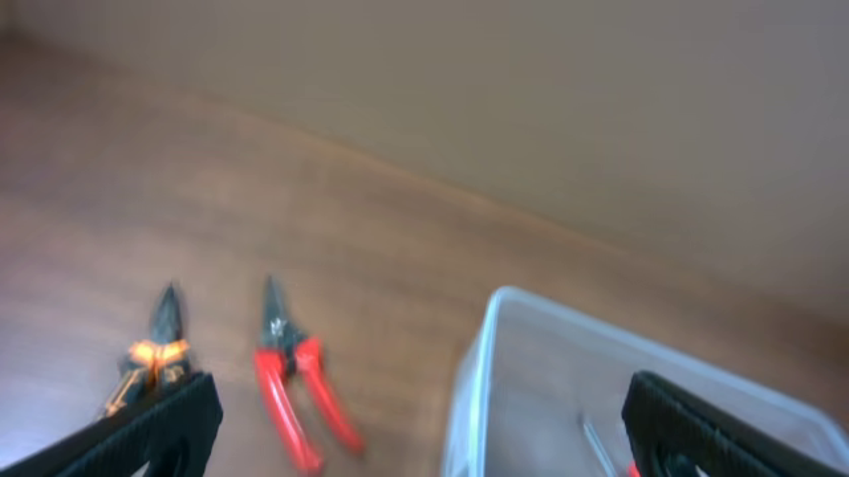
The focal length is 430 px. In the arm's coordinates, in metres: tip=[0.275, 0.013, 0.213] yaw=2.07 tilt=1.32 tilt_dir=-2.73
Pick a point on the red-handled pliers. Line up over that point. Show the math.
Red-handled pliers: pixel (287, 357)
Where the gripper would land: below the picture
Gap right in the picture ≈ -0.035 m
Gap up in the picture ≈ 0.141 m
Picture right, in the arm's axes = (cos(yaw), sin(yaw)) = (cos(2.07), sin(2.07)) = (-0.479, 0.878)
Picture up, in the arm's axes = (-sin(yaw), cos(yaw)) = (-0.878, -0.479)
Move = gap right * picture right + gap up * picture up = -0.035 * (-0.479, 0.878) + 0.141 * (-0.878, -0.479) = (-0.107, -0.098) m
New position = tip + move = (0.275, 0.013) + (-0.107, -0.098) = (0.168, -0.085) m
Distance to move = sqrt((-0.107)^2 + (-0.098)^2) = 0.145 m
Lined up before moving (within 0.02 m)? 0.145 >= 0.02, so no
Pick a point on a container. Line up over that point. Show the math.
Container: pixel (549, 365)
Where the gripper would land: below the picture
Gap right in the picture ≈ 0.181 m
Gap up in the picture ≈ 0.161 m
Picture right, in the arm's axes = (cos(yaw), sin(yaw)) = (cos(2.07), sin(2.07)) = (-0.479, 0.878)
Picture up, in the arm's axes = (-sin(yaw), cos(yaw)) = (-0.878, -0.479)
Move = gap right * picture right + gap up * picture up = 0.181 * (-0.479, 0.878) + 0.161 * (-0.878, -0.479) = (-0.228, 0.082) m
New position = tip + move = (0.275, 0.013) + (-0.228, 0.082) = (0.047, 0.095) m
Distance to move = sqrt((-0.228)^2 + 0.082^2) = 0.242 m
Lined up before moving (within 0.02 m)? 0.242 >= 0.02, so no
